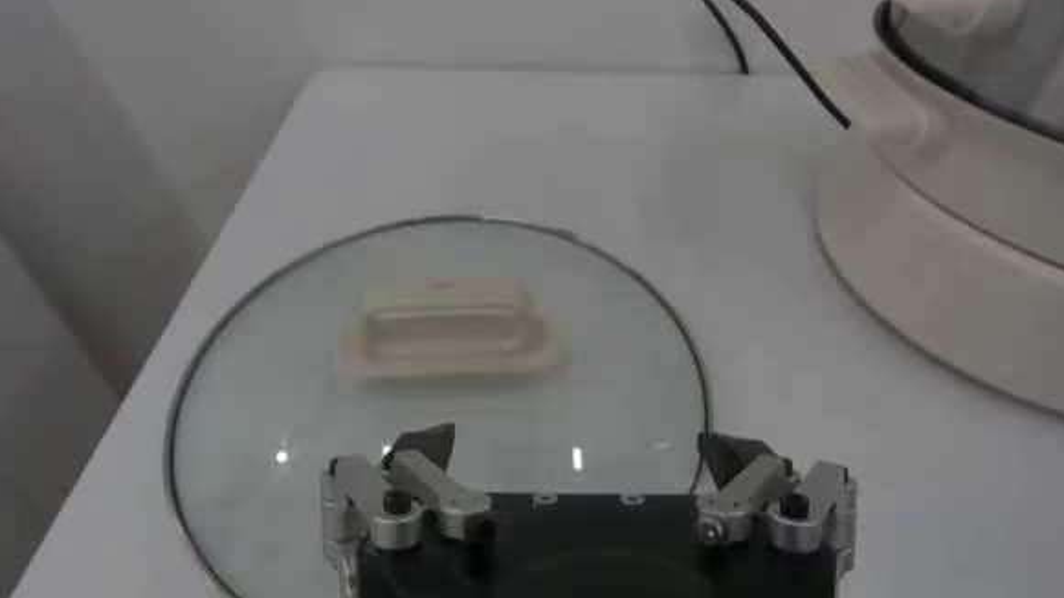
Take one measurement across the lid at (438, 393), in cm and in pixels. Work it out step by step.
Actual size ≈ 29.0 cm
Edges: (169, 498), (668, 305)
Apparent size = √((668 - 169)² + (498 - 305)²) = 535 px
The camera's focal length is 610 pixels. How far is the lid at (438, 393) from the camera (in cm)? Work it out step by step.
Distance from the camera = focal length × actual size / apparent size = 610 × 29.0 / 535 = 33.1 cm
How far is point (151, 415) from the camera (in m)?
0.316
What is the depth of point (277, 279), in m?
0.386
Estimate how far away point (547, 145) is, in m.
0.535
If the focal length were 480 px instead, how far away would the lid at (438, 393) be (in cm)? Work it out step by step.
Distance from the camera = focal length × actual size / apparent size = 480 × 29.0 / 535 = 26.0 cm
